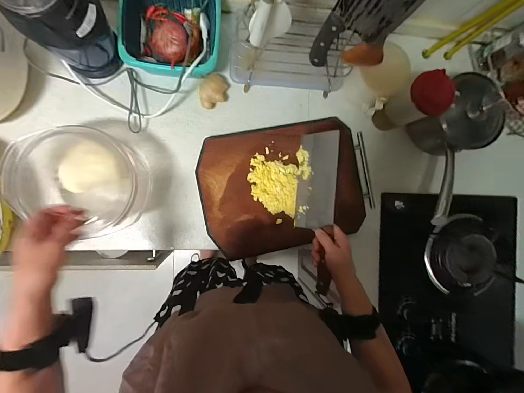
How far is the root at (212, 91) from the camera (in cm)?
59.5
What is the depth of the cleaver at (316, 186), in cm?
52.8
